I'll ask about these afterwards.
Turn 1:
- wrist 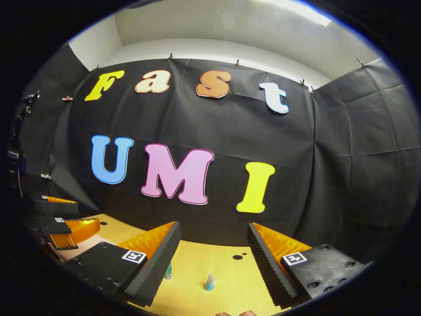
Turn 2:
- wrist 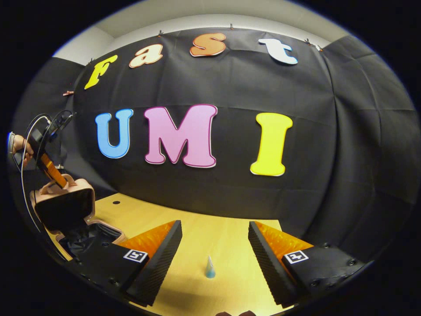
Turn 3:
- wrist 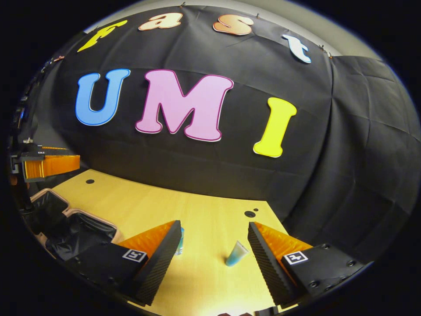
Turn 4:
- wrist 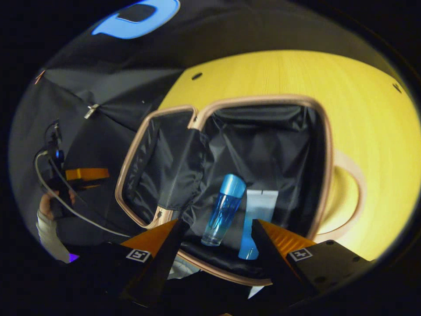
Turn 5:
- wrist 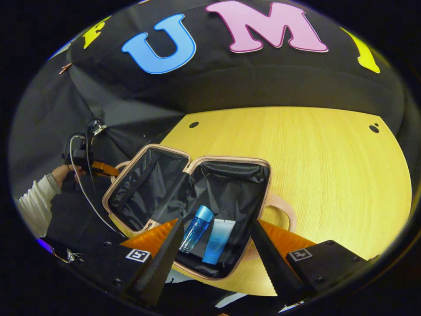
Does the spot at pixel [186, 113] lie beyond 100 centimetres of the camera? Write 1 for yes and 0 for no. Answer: 0
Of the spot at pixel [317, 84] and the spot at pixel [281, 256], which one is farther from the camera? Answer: spot at pixel [317, 84]
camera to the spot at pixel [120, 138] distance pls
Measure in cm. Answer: 73
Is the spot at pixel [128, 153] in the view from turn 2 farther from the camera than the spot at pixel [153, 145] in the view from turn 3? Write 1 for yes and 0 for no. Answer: 1
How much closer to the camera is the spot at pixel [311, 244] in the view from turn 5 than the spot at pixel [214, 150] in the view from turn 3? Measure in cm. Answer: 53
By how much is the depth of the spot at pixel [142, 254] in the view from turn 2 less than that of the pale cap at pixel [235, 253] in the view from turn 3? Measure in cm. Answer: 21
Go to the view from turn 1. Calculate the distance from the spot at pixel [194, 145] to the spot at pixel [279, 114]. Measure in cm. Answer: 53
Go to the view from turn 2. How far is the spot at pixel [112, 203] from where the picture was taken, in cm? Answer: 72
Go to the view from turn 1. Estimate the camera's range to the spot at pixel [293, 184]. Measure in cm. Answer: 68
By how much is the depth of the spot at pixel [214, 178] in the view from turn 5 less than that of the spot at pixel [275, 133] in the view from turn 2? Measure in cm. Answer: 13
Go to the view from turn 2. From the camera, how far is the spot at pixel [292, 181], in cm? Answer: 57
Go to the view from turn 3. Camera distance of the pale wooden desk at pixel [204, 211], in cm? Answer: 58
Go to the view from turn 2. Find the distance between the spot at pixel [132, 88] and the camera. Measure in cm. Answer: 63
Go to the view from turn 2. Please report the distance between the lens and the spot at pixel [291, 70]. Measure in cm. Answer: 48
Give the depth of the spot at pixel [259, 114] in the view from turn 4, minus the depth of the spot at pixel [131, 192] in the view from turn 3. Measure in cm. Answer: -33
